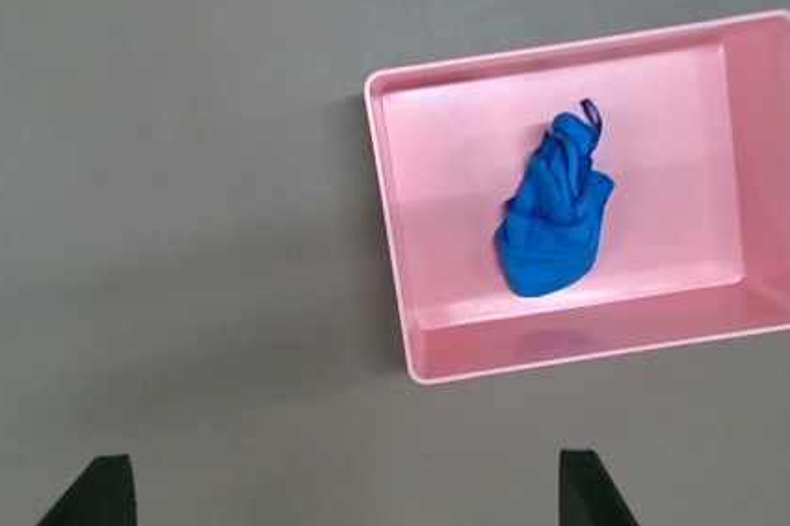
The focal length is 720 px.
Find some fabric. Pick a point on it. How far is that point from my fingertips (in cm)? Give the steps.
Where the fingertips would meet: at (347, 465), depth ≈ 16.4 cm
Fabric: at (549, 233), depth ≈ 61.0 cm
Forward = object depth − fingertip depth = 61.0 − 16.4 = 44.6 cm
Right of the fingertips ≈ 14.1 cm
Down from the fingertips ≈ -3.5 cm
Distance = √(forward² + right² + down²) = √(44.6² + 14.1² + (-3.5)²) = 46.9 cm
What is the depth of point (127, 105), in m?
0.619
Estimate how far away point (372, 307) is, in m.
0.644
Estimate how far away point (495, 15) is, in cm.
60.8
